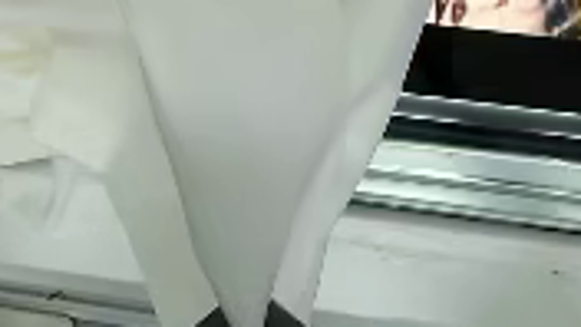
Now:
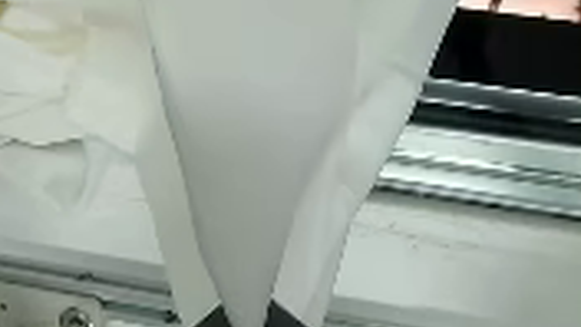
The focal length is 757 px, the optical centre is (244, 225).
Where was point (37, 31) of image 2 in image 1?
[2, 51]
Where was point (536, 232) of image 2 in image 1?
[504, 243]
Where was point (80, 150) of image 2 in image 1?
[48, 169]
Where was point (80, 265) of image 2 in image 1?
[51, 285]
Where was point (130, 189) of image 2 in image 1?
[100, 207]
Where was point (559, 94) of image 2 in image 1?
[527, 107]
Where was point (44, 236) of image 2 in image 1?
[13, 255]
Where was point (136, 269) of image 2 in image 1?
[108, 286]
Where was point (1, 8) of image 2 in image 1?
out of view
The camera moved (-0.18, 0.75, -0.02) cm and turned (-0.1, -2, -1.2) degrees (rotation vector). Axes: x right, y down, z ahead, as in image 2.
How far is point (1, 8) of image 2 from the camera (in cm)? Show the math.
Same point in image 1: out of view, so can't triangulate
Depth by eye: about 38.2 cm
